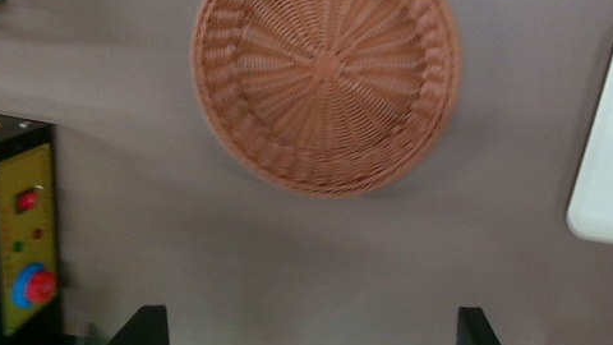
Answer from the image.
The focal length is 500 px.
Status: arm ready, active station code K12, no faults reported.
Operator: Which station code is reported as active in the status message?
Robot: K12
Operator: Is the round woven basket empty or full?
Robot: Empty
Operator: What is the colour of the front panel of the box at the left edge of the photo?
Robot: The front panel of the box is yellow.
Operator: What distance lies between the basket at [325, 59] and the tips of the gripper in m? Just the number.
Robot: 0.444
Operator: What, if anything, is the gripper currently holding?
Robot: Nothing
